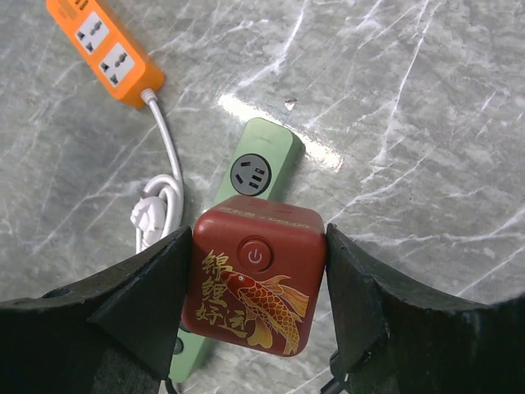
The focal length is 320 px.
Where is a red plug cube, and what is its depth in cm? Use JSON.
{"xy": [257, 268], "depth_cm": 12.8}
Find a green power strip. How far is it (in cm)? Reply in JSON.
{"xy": [268, 149], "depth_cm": 27.1}
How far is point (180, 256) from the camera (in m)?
0.13
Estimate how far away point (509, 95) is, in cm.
24.5
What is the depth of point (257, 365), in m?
0.30
